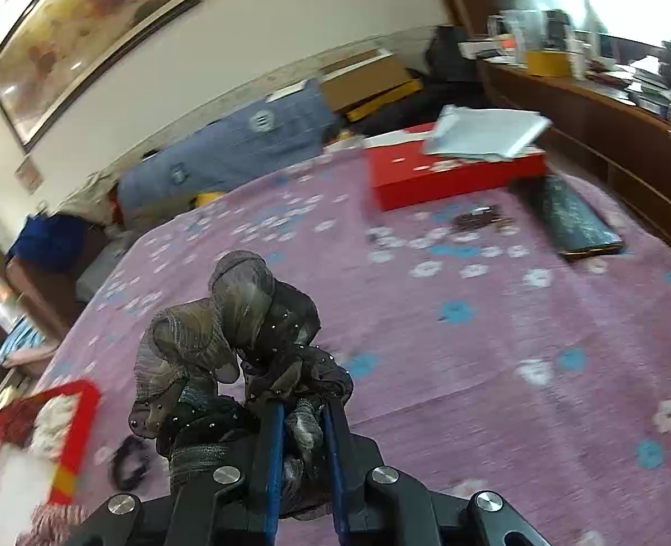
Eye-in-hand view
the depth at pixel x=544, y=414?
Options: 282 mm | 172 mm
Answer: 172 mm
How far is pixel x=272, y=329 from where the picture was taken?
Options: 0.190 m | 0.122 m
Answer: 0.122 m
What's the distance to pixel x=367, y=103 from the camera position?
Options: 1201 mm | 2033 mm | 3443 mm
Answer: 1201 mm
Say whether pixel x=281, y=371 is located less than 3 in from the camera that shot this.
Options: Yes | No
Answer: No
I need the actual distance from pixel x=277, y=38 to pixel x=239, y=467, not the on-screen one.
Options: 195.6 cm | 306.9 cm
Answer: 195.6 cm
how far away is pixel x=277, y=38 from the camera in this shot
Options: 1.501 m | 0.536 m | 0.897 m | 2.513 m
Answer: 1.501 m
